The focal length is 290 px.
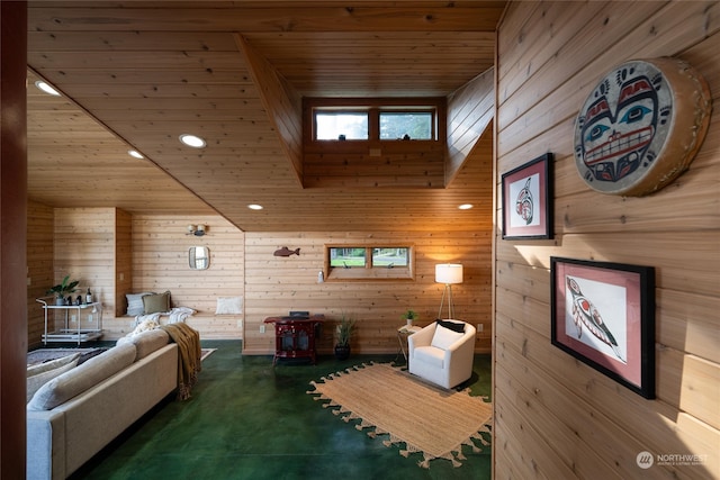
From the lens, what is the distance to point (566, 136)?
1.01 metres

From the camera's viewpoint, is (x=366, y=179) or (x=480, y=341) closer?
(x=366, y=179)

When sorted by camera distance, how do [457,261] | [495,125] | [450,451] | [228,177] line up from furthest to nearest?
[457,261] → [228,177] → [450,451] → [495,125]

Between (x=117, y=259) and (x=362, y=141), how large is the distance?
521 centimetres

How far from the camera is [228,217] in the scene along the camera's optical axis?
4266 millimetres

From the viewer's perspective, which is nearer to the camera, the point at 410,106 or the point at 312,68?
the point at 312,68

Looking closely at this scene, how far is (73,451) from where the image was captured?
7.00 ft

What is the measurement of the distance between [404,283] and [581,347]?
393cm

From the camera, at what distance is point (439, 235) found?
4805mm

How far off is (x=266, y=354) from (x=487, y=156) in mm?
4360

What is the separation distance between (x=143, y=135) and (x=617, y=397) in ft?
11.0

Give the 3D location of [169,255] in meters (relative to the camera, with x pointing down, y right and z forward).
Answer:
(0.31, -3.77, 5.69)

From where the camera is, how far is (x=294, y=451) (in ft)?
8.31

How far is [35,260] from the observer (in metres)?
5.06

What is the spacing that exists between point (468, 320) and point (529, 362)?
12.8ft

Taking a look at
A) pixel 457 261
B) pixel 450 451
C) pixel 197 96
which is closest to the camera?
pixel 197 96

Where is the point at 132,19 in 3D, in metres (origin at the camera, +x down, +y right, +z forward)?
(-1.22, -1.26, 1.60)

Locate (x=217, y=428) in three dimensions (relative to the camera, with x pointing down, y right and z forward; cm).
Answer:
(187, -141, 286)

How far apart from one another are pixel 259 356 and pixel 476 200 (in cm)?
409

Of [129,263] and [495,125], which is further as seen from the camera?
[129,263]

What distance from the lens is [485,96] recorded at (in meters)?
2.33

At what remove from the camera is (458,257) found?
4844 millimetres

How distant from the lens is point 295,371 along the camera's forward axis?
13.7 ft
